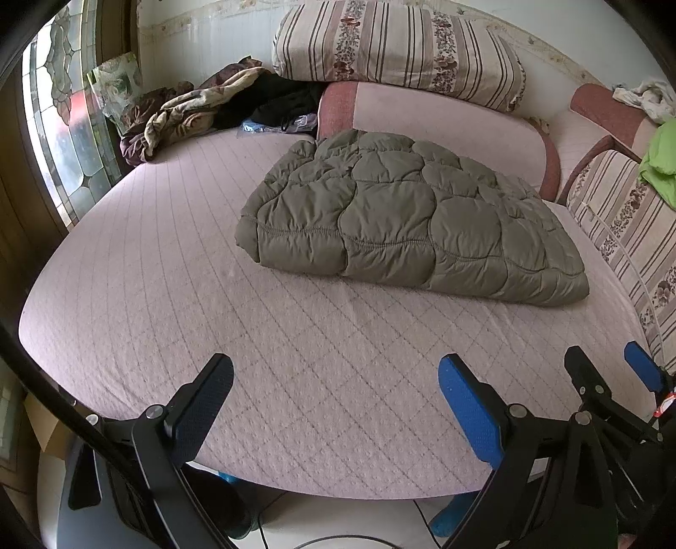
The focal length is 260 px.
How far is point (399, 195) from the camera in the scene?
0.933 feet

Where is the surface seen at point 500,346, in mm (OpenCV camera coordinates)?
(206, 80, 275)

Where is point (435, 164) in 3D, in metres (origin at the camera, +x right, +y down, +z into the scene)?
(0.148, -0.180, 0.345)

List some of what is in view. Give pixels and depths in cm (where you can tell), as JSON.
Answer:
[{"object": "pink quilted bed", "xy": [296, 380], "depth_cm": 23.8}, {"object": "window", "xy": [64, 126]}, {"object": "olive-green quilted puffer coat", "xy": [406, 216], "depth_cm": 27.0}]

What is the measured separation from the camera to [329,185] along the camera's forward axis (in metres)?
0.309

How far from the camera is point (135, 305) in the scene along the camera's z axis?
10.56 inches

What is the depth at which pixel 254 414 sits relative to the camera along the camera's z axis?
0.696 feet

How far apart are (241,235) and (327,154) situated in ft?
0.686

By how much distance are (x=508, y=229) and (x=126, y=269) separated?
0.557 metres

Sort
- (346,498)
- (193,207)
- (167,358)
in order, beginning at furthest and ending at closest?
(193,207) > (167,358) > (346,498)

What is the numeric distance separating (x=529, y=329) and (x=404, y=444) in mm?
248

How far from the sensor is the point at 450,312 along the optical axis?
0.309 meters

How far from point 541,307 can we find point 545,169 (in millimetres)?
606

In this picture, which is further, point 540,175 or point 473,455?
point 540,175

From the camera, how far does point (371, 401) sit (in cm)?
22.9

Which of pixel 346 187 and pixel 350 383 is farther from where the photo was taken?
pixel 346 187

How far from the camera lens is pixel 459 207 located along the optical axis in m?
0.285

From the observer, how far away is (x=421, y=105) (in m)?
0.586
